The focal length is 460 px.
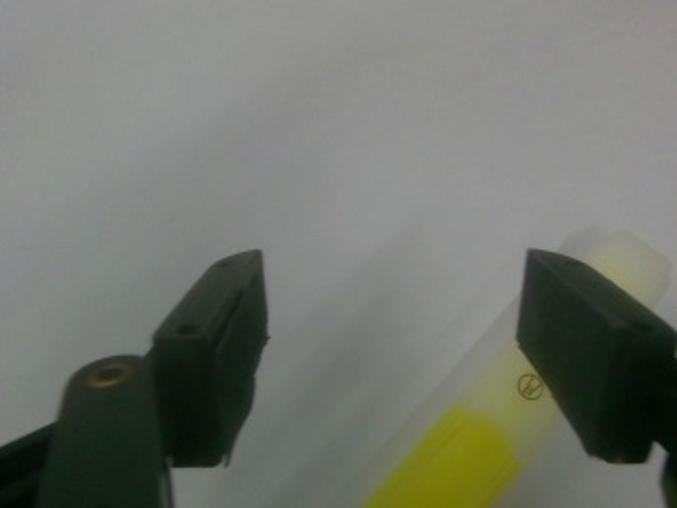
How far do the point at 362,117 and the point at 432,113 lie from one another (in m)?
0.028

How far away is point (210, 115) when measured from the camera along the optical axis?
19.2 cm

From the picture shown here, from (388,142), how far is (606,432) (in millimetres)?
135

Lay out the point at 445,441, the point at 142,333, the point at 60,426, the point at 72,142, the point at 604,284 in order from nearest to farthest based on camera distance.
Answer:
1. the point at 60,426
2. the point at 604,284
3. the point at 445,441
4. the point at 142,333
5. the point at 72,142

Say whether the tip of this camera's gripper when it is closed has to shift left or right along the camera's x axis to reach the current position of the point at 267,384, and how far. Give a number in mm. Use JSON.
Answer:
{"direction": "left", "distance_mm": 35}

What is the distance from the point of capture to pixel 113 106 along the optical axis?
197 millimetres

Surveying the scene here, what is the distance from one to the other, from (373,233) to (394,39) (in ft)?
0.311

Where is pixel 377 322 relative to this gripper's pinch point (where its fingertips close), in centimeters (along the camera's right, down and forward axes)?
(0.1, 1.6, 4.2)

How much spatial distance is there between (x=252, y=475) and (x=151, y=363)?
0.288ft

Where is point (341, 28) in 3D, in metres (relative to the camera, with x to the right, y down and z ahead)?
(0.001, -0.101, 0.206)

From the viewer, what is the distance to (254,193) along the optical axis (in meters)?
0.177

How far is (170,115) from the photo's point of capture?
19.3 cm

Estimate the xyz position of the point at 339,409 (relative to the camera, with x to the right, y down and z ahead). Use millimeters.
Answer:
(0, 50, 146)

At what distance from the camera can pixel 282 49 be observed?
0.667 ft

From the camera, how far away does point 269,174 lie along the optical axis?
0.589ft

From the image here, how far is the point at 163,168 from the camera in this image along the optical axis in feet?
0.603

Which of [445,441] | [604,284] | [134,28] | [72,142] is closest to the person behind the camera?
[604,284]

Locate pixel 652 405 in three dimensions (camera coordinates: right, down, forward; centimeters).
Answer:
(4.7, 2.3, 6.7)

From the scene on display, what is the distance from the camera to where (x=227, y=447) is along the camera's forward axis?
0.075 metres

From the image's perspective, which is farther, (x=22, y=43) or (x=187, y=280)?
(x=22, y=43)

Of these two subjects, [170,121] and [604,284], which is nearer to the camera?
[604,284]

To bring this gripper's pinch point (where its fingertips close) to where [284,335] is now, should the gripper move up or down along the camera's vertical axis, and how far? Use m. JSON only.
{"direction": "down", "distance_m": 0.020}

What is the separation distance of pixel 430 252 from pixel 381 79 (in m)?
0.081

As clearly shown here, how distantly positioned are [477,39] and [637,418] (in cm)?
17.8

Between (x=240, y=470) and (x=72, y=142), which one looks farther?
(x=72, y=142)

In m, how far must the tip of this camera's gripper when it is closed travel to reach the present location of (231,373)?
0.048

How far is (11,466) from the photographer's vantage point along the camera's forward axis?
64mm
